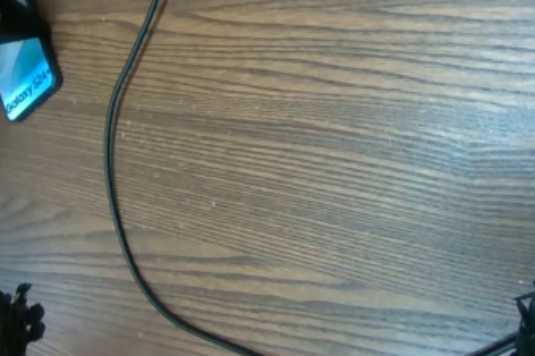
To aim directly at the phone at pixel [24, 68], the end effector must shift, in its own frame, down.
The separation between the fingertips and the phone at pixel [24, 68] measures 16 inches.
